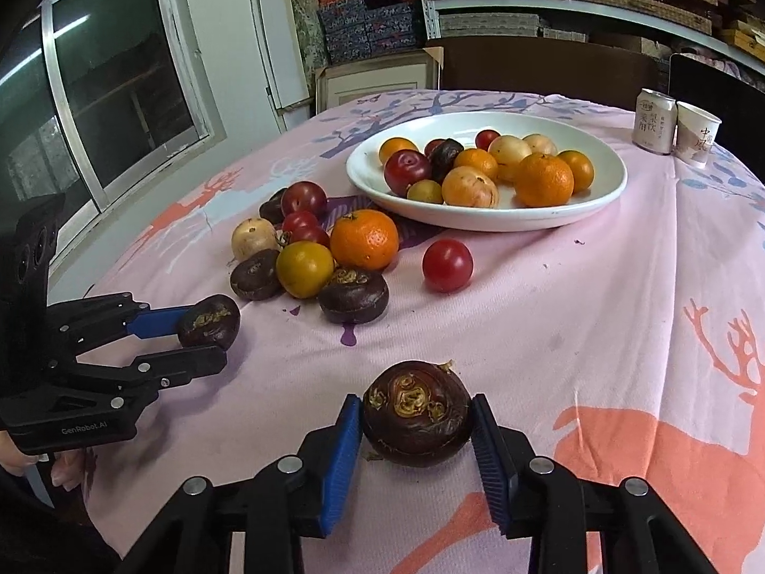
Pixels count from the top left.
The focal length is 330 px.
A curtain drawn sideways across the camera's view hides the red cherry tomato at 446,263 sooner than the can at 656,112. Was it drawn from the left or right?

left

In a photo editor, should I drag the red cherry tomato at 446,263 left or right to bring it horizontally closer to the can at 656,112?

right

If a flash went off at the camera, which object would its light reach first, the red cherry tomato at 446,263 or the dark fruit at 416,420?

the dark fruit

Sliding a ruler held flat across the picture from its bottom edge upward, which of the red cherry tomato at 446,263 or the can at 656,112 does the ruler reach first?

the red cherry tomato

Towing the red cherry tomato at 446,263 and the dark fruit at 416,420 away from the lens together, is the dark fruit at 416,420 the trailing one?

yes

